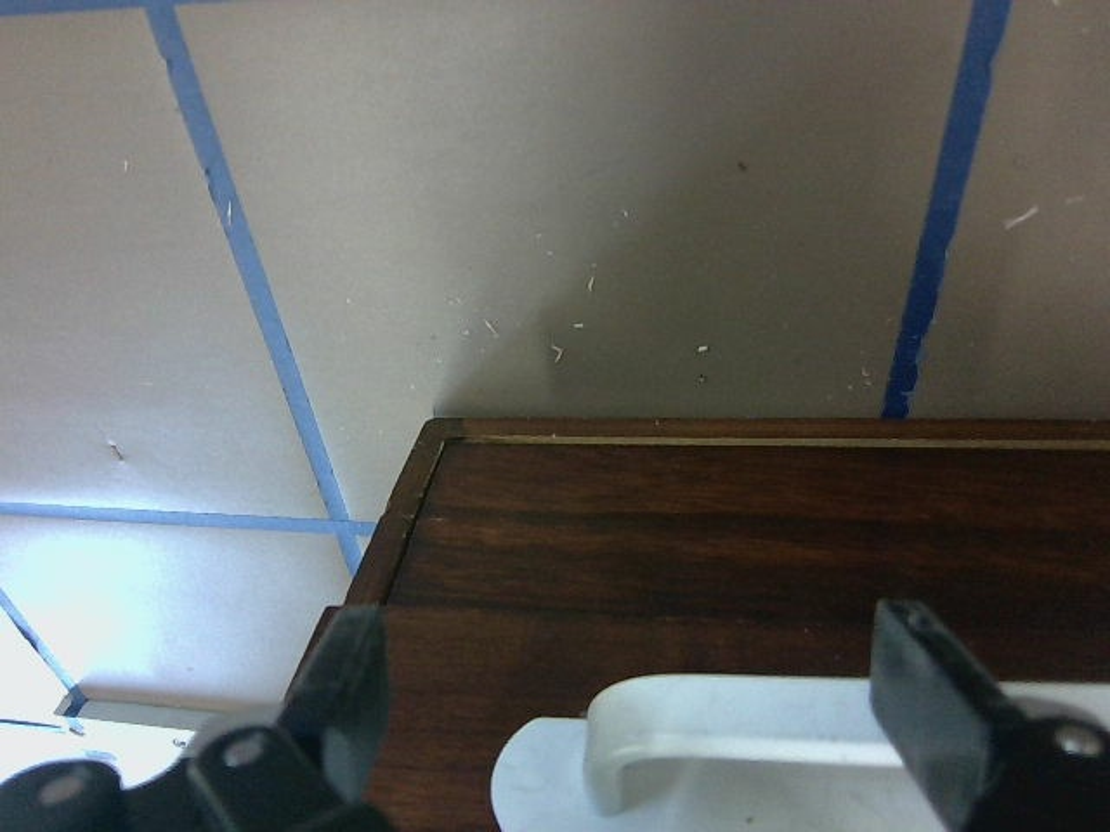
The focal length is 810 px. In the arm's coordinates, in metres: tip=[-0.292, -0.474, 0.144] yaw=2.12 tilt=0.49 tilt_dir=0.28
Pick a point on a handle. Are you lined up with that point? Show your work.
Handle: pixel (633, 694)
Where the gripper would land: (670, 257)
Offset right in the image ≈ 0.002 m
Offset up in the image ≈ -0.028 m
Image right, in the arm's axes = (cos(yaw), sin(yaw)) = (cos(2.12), sin(2.12)) = (-0.522, 0.853)
Image up, in the arm's axes = (-sin(yaw), cos(yaw)) = (-0.853, -0.522)
Move = offset right × image right + offset up × image up = 0.002 × (-0.522, 0.853) + (-0.028) × (-0.853, -0.522) = (0.023, 0.016) m
Goal = tip + move = (-0.292, -0.474) + (0.023, 0.016) = (-0.269, -0.458) m
Length of the move = √(0.023² + 0.016²) = 0.028 m
Lined up (within 0.02 m)? 0.028 ≥ 0.02, so no
